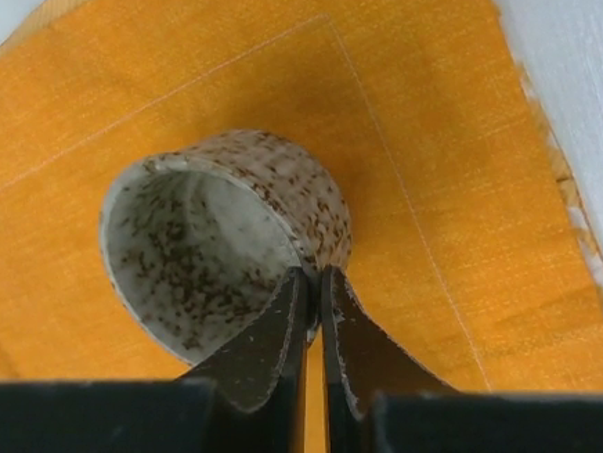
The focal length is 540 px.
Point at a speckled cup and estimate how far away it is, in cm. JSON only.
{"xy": [206, 222], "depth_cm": 18.5}
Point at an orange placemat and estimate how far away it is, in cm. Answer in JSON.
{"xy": [322, 14], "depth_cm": 17.0}
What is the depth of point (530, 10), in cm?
15.2
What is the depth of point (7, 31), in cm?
21.4
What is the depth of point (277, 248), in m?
0.182
